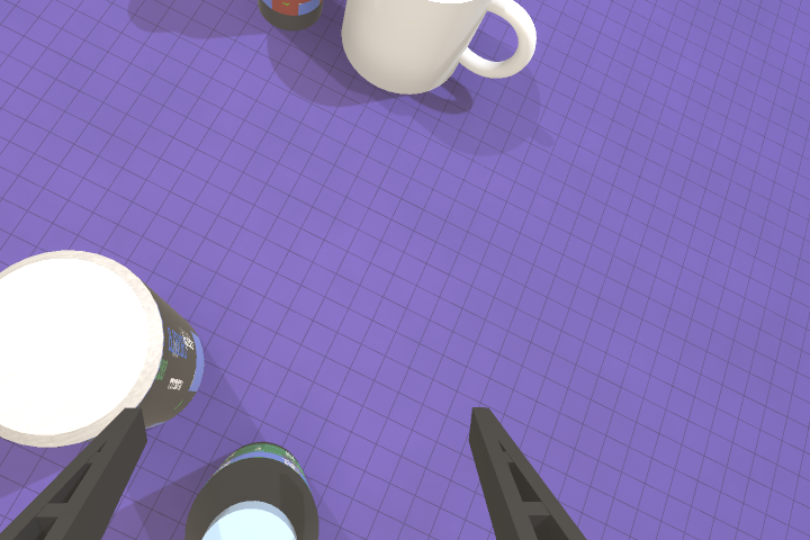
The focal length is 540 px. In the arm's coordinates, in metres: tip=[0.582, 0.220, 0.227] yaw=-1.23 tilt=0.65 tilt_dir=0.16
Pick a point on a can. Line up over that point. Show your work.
Can: pixel (72, 350)
Where the gripper would land if lowered vertically: (289, 411)
Offset right in the image ≈ -0.075 m
Offset up in the image ≈ 0.022 m
Image right, in the arm's axes = (cos(yaw), sin(yaw)) = (cos(-1.23), sin(-1.23)) = (0.334, -0.942)
Image up, in the arm's axes = (-sin(yaw), cos(yaw)) = (0.942, 0.334)
Move = offset right × image right + offset up × image up = -0.075 × (0.334, -0.942) + 0.022 × (0.942, 0.334) = (-0.004, 0.078) m
Target = tip + move = (0.582, 0.220) + (-0.004, 0.078) = (0.578, 0.298) m
Distance to move = √((-0.004)² + 0.078²) = 0.078 m
Already lined up (within 0.02 m)? 0.078 ≥ 0.02, so no
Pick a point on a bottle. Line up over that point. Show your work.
Bottle: pixel (254, 491)
Where the gripper would land if lowered vertically: (289, 411)
Offset right in the image ≈ -0.015 m
Offset up in the image ≈ -0.023 m
Image right, in the arm's axes = (cos(yaw), sin(yaw)) = (cos(-1.23), sin(-1.23)) = (0.334, -0.942)
Image up, in the arm's axes = (-sin(yaw), cos(yaw)) = (0.942, 0.334)
Move = offset right × image right + offset up × image up = -0.015 × (0.334, -0.942) + (-0.023) × (0.942, 0.334) = (-0.027, 0.006) m
Target = tip + move = (0.582, 0.220) + (-0.027, 0.006) = (0.555, 0.226) m
Distance to move = √((-0.027)² + 0.006²) = 0.028 m
Already lined up (within 0.02 m)? 0.028 ≥ 0.02, so no
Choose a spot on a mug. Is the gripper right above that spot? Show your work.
Mug: pixel (428, 41)
Where the gripper would land if lowered vertically: (289, 411)
Offset right in the image ≈ 0.071 m
Offset up in the image ≈ 0.203 m
Image right, in the arm's axes = (cos(yaw), sin(yaw)) = (cos(-1.23), sin(-1.23)) = (0.334, -0.942)
Image up, in the arm's axes = (-sin(yaw), cos(yaw)) = (0.942, 0.334)
Move = offset right × image right + offset up × image up = 0.071 × (0.334, -0.942) + 0.203 × (0.942, 0.334) = (0.215, 0.001) m
Target = tip + move = (0.582, 0.220) + (0.215, 0.001) = (0.797, 0.221) m
Distance to move = √(0.215² + 0.001²) = 0.215 m
Lined up (within 0.02 m)? 0.215 ≥ 0.02, so no
